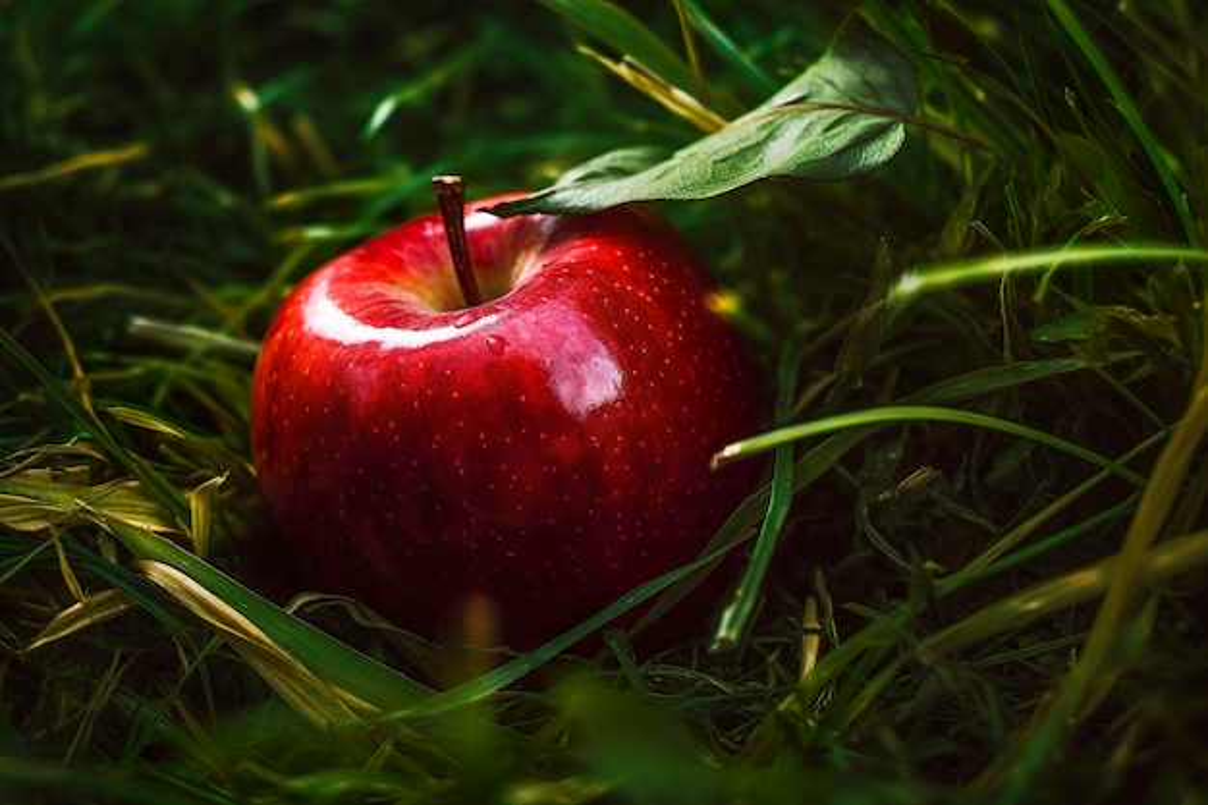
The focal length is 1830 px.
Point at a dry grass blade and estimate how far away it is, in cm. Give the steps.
Location: (261, 651)
Opposite edges: (139, 560), (359, 719)
Span in pixels = sqrt((359 - 139)^2 + (719 - 560)^2) = 271 px
True span: about 3.9 cm
Depth = focal length * true span / span in pixels = 1830 * 3.9 / 271 = 26.3 cm
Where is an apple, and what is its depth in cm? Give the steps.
Location: (498, 417)
Opposite edges: (255, 464), (749, 367)
Span in pixels = sqrt((749 - 255)^2 + (464 - 367)^2) = 503 px
True span: about 7.6 cm
Depth = focal length * true span / span in pixels = 1830 * 7.6 / 503 = 27.7 cm
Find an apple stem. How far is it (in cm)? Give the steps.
Location: (458, 234)
Opposite edges: (444, 176), (471, 305)
Span in pixels = sqrt((471 - 444)^2 + (305 - 176)^2) = 132 px
True span: about 2.1 cm
Depth = focal length * true span / span in pixels = 1830 * 2.1 / 132 = 29.1 cm
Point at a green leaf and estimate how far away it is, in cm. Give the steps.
Location: (763, 138)
Opposite edges: (493, 211), (917, 83)
Span in pixels = sqrt((917 - 493)^2 + (211 - 83)^2) = 443 px
True span: about 6.9 cm
Depth = focal length * true span / span in pixels = 1830 * 6.9 / 443 = 28.5 cm
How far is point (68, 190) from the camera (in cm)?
37.7
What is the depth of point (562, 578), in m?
0.276
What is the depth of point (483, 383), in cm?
26.8
